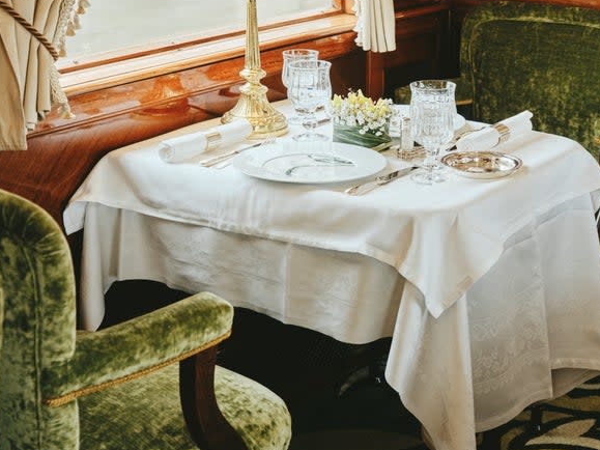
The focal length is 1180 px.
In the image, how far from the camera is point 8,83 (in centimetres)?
247

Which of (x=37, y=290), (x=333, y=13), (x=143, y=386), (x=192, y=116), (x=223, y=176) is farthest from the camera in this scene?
(x=333, y=13)

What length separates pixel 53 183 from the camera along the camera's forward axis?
106 inches

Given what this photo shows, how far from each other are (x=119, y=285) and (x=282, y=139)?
588 mm

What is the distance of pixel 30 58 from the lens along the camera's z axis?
8.15 ft

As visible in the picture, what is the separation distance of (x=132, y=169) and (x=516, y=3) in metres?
1.42

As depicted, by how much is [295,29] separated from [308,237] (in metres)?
1.21

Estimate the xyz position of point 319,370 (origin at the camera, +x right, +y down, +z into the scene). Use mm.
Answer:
(51, 363, 2991)

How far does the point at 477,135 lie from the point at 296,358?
742 millimetres

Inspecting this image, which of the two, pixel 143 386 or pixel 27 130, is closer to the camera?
pixel 143 386

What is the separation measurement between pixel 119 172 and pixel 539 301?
3.20 ft

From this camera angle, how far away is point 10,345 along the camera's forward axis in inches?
68.5

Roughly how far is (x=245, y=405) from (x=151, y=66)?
1151mm

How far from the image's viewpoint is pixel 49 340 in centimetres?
171

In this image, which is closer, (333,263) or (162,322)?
(162,322)

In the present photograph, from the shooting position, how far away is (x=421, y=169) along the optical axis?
2464mm

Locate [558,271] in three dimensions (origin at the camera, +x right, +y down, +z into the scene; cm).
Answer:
(60, 11, 273)

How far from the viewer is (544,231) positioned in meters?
2.68

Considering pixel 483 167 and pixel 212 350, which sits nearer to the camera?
pixel 212 350

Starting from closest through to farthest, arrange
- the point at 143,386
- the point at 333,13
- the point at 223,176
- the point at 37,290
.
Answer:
1. the point at 37,290
2. the point at 143,386
3. the point at 223,176
4. the point at 333,13

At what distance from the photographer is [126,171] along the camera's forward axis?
8.70 ft

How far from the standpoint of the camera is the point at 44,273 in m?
1.68

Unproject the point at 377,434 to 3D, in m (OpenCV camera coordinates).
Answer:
(0.19, 0.50, 2.86)
